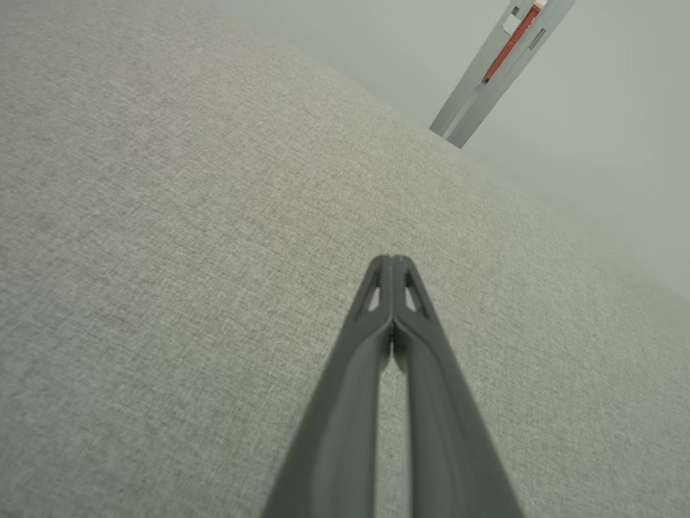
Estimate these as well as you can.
the spot at pixel [569, 139] depth from viewpoint:
61 centimeters
the spot at pixel [268, 314] distance from viewpoint:
17 centimeters
depth of the spot at pixel [328, 169]:
25 centimeters
the spot at pixel [576, 209] camera depth:
69 centimeters
distance between the spot at pixel [392, 416] and the spot at pixel [328, 169]:
17 centimeters
lens-to-spot at pixel [185, 67] distance:
26 centimeters
3D dist the spot at pixel [268, 314] to the spot at pixel [576, 209]:
76 centimeters
